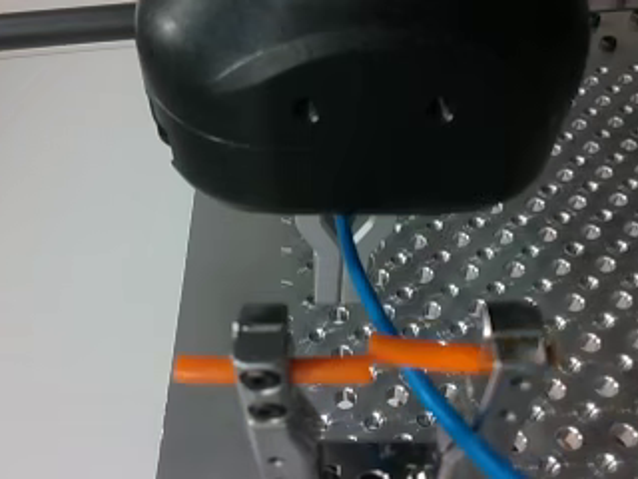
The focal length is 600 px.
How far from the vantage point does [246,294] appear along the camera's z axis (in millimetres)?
276

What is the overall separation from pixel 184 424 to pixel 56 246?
0.457 ft

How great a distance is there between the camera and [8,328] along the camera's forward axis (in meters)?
0.282

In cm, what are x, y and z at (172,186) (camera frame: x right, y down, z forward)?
(-8.5, -3.1, 34.8)

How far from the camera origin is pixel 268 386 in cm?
6.5

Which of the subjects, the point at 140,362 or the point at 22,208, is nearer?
the point at 140,362

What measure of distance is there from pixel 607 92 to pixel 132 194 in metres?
0.281

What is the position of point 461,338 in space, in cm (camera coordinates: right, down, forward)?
(6.0, 4.1, 25.5)

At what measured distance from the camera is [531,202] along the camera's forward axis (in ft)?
1.012

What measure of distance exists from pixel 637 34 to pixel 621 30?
0.010 meters

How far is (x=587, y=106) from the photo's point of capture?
14.01 inches

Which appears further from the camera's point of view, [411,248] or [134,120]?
[134,120]

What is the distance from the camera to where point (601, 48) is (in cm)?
39.6

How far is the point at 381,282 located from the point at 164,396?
0.357 feet

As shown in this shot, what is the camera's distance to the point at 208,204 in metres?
0.318

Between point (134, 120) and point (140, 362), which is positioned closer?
point (140, 362)

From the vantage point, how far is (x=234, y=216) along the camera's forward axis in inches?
12.24
